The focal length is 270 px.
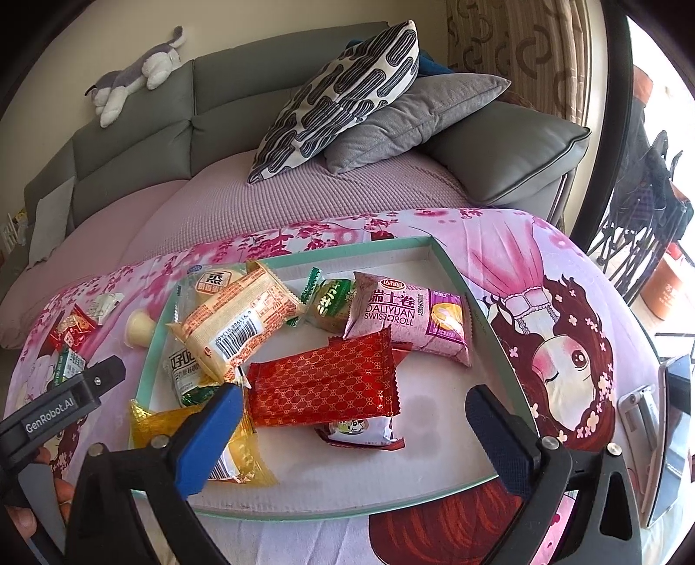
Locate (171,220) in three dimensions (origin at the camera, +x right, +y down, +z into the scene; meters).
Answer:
(-0.364, -0.174, 0.429)

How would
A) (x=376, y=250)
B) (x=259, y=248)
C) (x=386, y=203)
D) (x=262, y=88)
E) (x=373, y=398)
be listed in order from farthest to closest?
(x=262, y=88) → (x=386, y=203) → (x=259, y=248) → (x=376, y=250) → (x=373, y=398)

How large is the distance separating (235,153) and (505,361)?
37.38 inches

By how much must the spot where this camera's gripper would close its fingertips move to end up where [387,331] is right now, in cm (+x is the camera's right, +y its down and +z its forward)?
(2.2, -2.1, 4.2)

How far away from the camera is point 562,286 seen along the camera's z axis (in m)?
0.24

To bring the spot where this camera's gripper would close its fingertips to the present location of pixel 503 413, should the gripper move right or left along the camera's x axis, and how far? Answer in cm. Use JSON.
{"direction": "right", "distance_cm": 5.2}

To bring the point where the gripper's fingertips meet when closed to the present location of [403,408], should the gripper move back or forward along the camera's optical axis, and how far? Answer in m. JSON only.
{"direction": "forward", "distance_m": 0.051}

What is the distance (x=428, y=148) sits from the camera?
0.48 metres

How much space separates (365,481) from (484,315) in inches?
5.98

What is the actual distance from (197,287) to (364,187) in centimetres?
31.8

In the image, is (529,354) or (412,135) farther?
(412,135)

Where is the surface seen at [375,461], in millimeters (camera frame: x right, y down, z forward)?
(16, 103, 157)

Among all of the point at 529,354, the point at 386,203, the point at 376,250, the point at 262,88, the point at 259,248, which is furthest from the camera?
the point at 262,88

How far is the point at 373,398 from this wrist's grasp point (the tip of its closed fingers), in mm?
22

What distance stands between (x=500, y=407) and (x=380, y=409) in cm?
7.0

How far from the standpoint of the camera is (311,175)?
17.47 inches

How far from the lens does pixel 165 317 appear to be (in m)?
0.23

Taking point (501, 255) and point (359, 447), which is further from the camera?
point (501, 255)

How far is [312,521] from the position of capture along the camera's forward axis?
131mm

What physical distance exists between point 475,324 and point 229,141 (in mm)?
927

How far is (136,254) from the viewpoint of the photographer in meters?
0.39

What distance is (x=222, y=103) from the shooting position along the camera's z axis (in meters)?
0.68

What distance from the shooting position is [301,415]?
15.3 centimetres

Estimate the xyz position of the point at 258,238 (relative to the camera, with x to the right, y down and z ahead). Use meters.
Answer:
(-0.126, -0.092, 0.337)

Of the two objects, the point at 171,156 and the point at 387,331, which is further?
the point at 171,156

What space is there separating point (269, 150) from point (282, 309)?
1.293ft

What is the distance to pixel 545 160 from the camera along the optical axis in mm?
322
